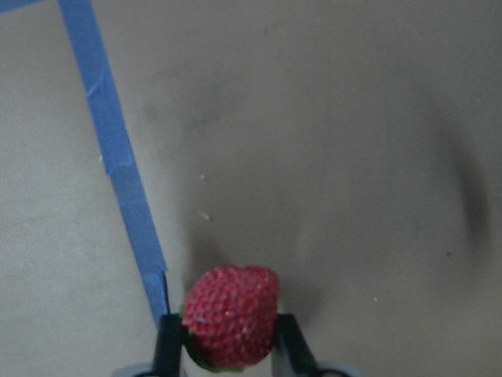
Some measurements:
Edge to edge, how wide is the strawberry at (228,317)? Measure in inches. Something like 1.2 in.
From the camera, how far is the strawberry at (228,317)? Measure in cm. Depth: 13.8 cm.
